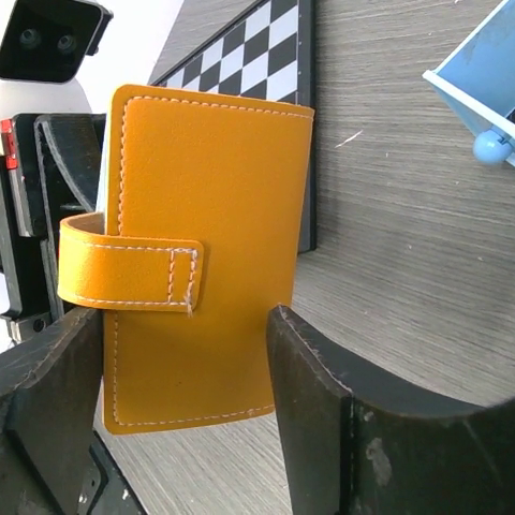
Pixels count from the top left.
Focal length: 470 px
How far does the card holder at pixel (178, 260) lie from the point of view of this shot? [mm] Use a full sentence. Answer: Relative to the camera, the card holder sits at a depth of 129 millimetres.
